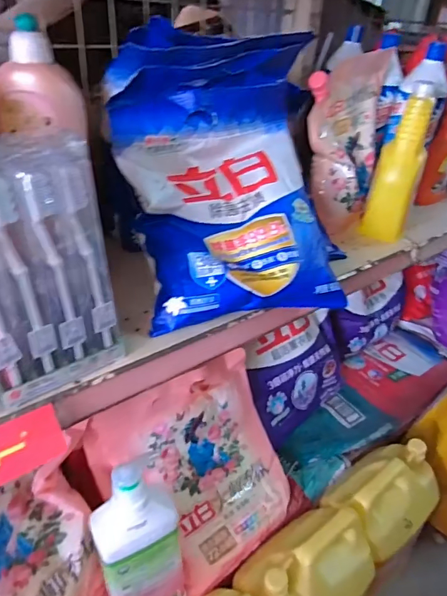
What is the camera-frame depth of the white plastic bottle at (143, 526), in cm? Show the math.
Edge pixels: (138, 457), (150, 595)
Actual size across the line of sight ~ 16.8 cm
Apparent size = sqrt((150 - 138)**2 + (595 - 457)**2) = 139 px
Focal length ~ 450 px
Distance from the camera = focal length * actual size / apparent size = 450 * 16.8 / 139 = 54.4 cm
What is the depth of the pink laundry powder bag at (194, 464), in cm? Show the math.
Edge pixels: (129, 398), (216, 586)
Actual size across the line of sight ~ 31.8 cm
Apparent size = sqrt((216 - 129)**2 + (586 - 398)**2) = 207 px
Distance from the camera = focal length * actual size / apparent size = 450 * 31.8 / 207 = 69.1 cm
